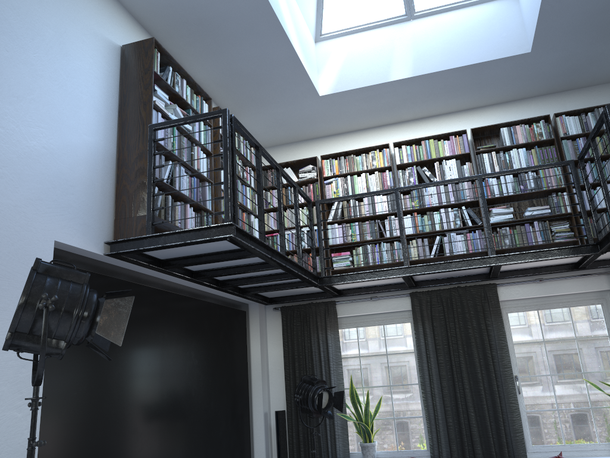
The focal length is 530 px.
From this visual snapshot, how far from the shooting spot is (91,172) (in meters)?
3.59

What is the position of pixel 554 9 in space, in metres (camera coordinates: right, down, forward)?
(2.24, -1.78, 4.75)

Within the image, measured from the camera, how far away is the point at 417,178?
20.5ft

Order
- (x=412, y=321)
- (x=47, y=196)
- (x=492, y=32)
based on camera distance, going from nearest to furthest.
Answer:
(x=47, y=196) < (x=492, y=32) < (x=412, y=321)

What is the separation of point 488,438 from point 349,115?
383 cm

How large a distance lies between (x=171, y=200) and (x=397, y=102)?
320 centimetres

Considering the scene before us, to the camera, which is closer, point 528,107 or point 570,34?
point 570,34

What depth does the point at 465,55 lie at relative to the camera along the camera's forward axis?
555 centimetres

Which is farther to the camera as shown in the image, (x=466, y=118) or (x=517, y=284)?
(x=466, y=118)

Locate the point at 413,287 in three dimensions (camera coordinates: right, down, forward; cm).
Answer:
(123, 91, 599)

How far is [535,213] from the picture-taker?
5661 mm

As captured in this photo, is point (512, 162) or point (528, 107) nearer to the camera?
point (512, 162)

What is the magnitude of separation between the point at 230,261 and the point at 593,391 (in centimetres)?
399

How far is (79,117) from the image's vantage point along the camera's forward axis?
3556 mm

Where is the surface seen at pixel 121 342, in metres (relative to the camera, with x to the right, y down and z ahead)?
(-0.75, 0.55, 2.17)

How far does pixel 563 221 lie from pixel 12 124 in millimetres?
5341

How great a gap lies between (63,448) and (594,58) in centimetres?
591

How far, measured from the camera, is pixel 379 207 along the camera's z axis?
6.17m

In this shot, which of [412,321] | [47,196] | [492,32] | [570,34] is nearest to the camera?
[47,196]

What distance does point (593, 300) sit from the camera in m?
5.62

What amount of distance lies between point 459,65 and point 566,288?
8.59 feet

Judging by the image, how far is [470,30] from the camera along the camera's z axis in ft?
18.4

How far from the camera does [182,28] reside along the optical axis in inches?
183
